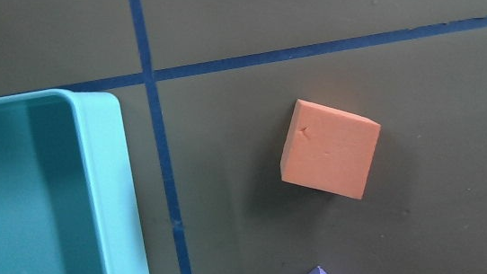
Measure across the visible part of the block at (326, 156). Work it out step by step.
Physical size ≈ 6.2 cm
Edges: (318, 189), (339, 111)
Size in pixels = √((339 - 318)² + (189 - 111)²) = 81 px
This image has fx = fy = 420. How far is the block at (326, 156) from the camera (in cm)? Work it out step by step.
Distance from the camera = focal length × physical size / size in pixels = 420 × 6.2 / 81 = 32.1 cm
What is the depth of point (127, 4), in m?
0.365
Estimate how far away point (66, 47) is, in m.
0.365
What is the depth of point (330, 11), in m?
0.370
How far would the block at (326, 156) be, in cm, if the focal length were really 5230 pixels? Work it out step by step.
Distance from the camera = focal length × physical size / size in pixels = 5230 × 6.2 / 81 = 400.3 cm
